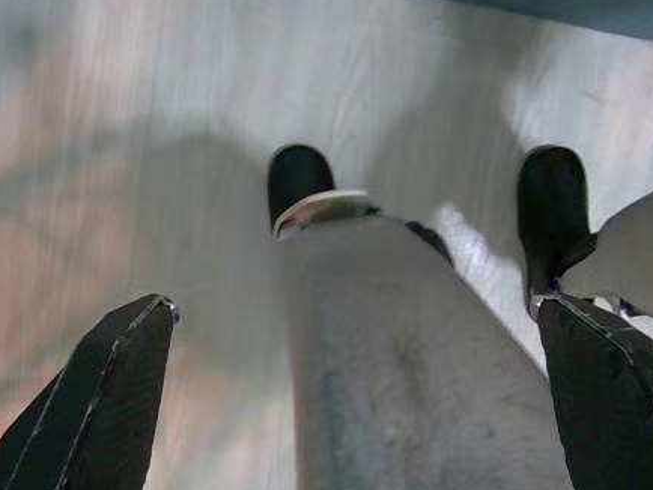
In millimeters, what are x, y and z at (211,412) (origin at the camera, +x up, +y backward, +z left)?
(-185, -670, 127)

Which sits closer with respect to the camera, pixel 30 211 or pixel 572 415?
pixel 572 415

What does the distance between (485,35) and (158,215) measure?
378mm

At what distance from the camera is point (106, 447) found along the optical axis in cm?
7.7

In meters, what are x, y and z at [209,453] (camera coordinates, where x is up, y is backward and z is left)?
(-0.233, -0.677, 0.130)

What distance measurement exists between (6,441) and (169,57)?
588mm

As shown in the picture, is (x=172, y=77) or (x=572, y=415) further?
(x=172, y=77)

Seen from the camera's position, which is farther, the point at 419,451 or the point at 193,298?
the point at 193,298

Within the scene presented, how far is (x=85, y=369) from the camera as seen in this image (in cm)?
8.0

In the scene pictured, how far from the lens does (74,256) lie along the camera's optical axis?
0.64 m

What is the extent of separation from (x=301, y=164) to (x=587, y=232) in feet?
0.94

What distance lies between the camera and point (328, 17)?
607 millimetres

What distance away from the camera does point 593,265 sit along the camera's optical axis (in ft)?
1.69

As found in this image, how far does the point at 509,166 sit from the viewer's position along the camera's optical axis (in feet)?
2.11

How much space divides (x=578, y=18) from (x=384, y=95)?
197mm

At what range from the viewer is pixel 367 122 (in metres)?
0.63

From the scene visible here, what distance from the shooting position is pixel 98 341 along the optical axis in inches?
3.34

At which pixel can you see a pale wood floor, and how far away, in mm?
(23, 166), 619 mm
